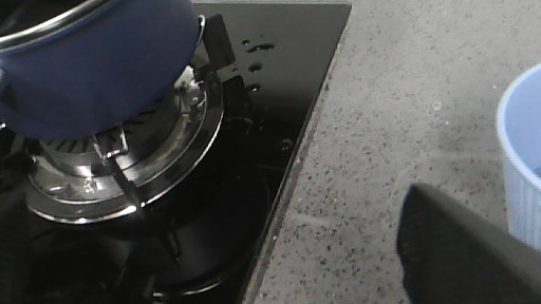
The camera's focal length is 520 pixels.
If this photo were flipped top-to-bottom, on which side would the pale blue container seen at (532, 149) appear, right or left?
right
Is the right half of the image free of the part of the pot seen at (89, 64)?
yes
